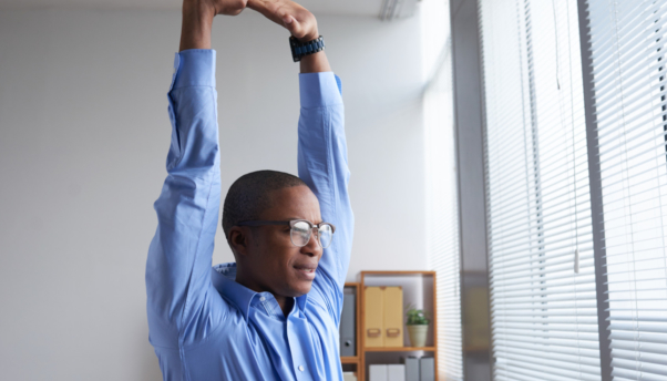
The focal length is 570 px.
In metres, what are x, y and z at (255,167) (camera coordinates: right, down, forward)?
(-0.51, -0.15, 3.74)

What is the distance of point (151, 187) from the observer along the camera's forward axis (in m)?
3.70

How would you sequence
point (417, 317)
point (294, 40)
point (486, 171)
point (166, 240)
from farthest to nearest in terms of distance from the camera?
point (417, 317)
point (486, 171)
point (294, 40)
point (166, 240)

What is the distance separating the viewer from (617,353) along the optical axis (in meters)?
1.36

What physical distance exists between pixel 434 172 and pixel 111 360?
2300 mm

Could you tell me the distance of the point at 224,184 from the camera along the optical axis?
3.68m

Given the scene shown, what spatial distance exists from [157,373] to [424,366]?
1612mm

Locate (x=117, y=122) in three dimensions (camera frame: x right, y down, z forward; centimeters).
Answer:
(-142, -45, 378)

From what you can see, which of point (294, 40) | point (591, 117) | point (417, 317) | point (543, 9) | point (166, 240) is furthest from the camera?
point (417, 317)

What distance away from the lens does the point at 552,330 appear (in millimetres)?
1741

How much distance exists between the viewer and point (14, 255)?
359cm

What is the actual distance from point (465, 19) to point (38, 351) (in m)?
3.10

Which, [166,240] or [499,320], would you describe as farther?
[499,320]

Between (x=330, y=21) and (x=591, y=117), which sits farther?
(x=330, y=21)

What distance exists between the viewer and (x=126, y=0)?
3843 mm

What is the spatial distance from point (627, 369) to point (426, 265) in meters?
2.37

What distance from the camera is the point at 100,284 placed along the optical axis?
3.57m

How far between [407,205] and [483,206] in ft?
4.45

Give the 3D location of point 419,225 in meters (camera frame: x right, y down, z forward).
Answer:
(0.56, 0.23, 3.72)

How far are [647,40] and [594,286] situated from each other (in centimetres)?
64

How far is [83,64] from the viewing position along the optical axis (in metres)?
3.85

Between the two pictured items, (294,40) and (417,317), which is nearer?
(294,40)

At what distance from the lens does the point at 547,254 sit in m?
1.86
